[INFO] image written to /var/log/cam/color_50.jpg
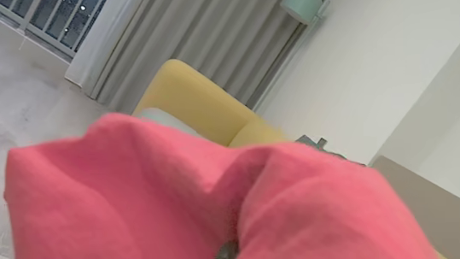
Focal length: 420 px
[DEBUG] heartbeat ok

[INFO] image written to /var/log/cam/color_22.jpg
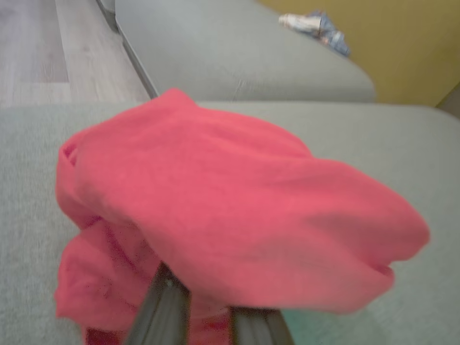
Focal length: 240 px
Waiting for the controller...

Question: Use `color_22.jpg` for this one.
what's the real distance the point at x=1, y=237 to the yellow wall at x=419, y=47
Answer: Just about 0.99 m.

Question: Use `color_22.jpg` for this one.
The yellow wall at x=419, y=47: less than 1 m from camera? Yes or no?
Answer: yes

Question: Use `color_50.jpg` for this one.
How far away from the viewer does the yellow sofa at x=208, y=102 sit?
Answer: It's about 2.91 m away.

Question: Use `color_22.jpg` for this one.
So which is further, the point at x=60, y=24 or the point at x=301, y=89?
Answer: the point at x=60, y=24

